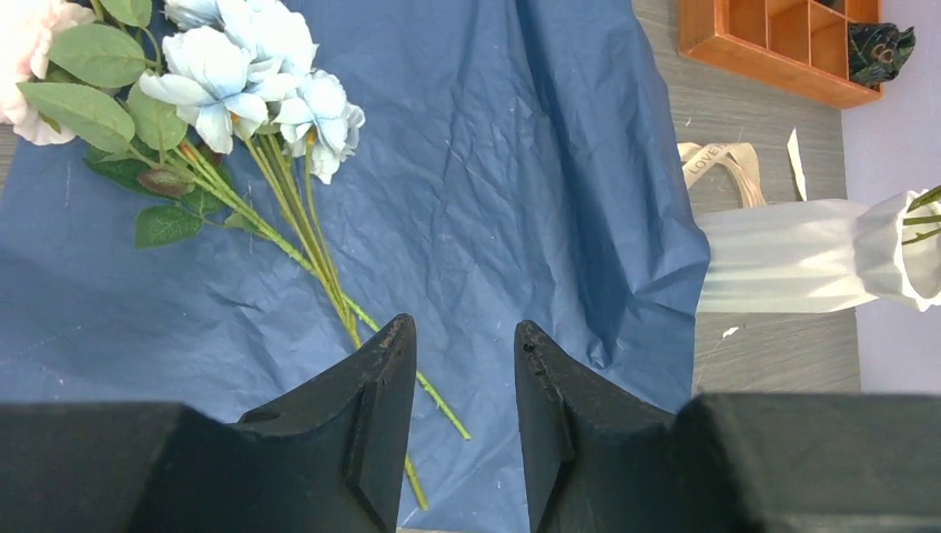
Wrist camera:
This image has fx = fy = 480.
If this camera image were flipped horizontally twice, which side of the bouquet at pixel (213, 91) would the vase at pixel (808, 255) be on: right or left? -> right
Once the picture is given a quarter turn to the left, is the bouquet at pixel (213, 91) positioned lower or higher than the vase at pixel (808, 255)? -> lower
